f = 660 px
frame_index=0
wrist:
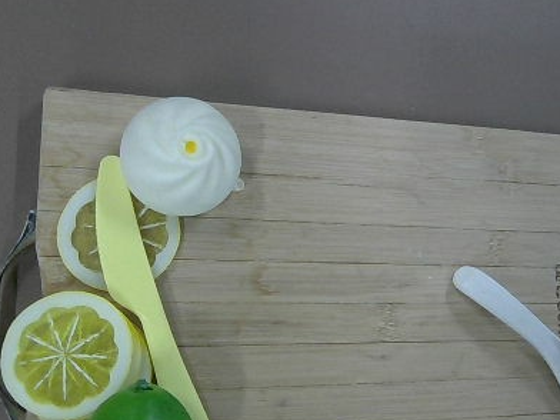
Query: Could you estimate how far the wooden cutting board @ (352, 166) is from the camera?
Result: 38.7 centimetres
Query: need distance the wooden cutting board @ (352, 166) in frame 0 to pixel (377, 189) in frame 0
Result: 2.1 centimetres
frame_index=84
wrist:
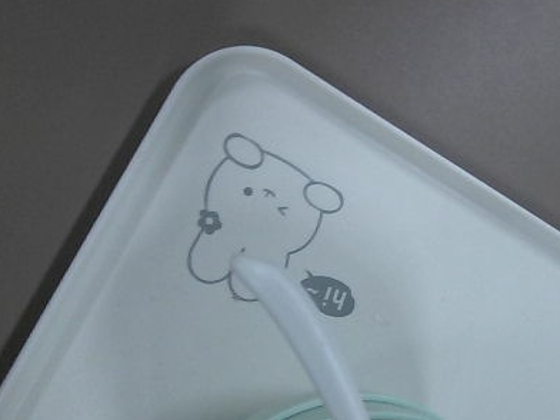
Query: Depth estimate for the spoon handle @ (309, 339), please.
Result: 30.2 centimetres
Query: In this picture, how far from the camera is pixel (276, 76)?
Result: 29.5 centimetres
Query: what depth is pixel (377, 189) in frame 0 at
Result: 39.0 centimetres
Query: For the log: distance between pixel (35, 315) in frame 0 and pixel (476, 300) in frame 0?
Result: 23.9 centimetres
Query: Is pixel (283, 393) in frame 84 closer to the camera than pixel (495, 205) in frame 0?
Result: yes
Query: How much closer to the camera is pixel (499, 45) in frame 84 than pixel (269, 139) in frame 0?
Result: 5.4 centimetres
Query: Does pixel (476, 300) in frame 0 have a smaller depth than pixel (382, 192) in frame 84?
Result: no
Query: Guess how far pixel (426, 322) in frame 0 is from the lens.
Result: 38.9 centimetres
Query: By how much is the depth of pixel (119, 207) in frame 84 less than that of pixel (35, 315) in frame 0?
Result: 4.2 centimetres
